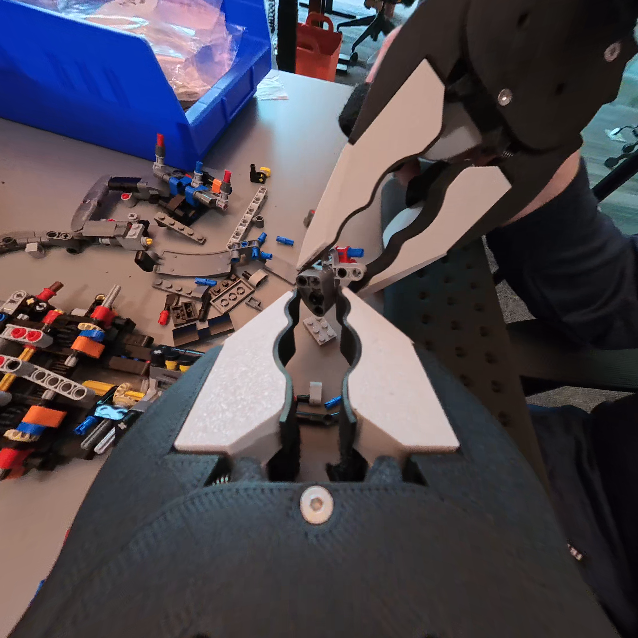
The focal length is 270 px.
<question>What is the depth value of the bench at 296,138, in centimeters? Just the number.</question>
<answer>32.4</answer>
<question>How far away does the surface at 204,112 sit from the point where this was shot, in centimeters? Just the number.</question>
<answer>23.7</answer>
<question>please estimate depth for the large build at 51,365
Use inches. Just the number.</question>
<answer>6.1</answer>
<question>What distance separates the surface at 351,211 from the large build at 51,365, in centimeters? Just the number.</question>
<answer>19.0</answer>
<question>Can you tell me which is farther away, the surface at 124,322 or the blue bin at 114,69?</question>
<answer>blue bin at 114,69</answer>
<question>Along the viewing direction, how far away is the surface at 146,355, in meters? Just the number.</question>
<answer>0.170</answer>
